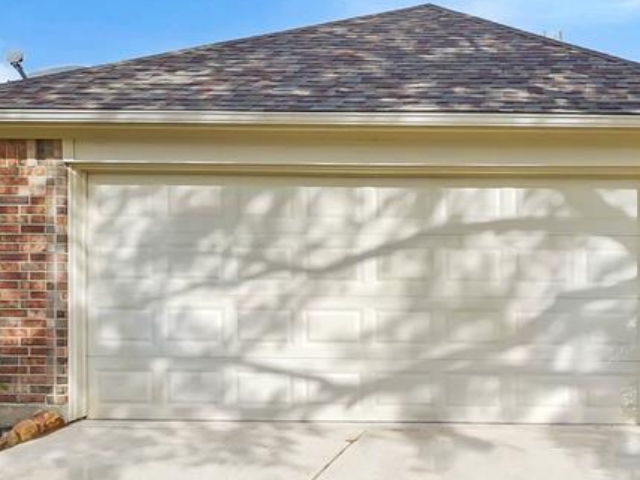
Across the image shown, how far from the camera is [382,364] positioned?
7.14 m

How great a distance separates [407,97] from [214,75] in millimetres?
2036

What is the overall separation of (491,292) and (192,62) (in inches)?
152

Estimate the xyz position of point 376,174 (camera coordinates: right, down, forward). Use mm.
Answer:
(512, -582, 7147)

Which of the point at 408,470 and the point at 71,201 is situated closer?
the point at 408,470

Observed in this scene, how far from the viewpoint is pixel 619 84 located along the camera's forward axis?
7.06m

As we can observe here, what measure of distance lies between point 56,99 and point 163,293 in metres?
1.91

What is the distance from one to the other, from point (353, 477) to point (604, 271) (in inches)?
111

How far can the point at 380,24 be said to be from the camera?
378 inches

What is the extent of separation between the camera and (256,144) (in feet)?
23.8

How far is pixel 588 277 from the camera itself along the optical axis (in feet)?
22.1

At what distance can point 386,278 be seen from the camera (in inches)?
281

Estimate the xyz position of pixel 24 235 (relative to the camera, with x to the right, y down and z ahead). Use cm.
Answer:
(-247, -5, 760)

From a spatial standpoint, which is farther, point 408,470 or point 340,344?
point 340,344

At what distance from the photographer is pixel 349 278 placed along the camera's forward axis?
7211 millimetres

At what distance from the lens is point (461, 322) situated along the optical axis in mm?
6978

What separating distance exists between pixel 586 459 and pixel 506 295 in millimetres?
1668

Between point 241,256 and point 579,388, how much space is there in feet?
10.4

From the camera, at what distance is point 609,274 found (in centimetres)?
671

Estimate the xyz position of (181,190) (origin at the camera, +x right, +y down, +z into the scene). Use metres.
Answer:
(-1.18, -0.45, 7.54)
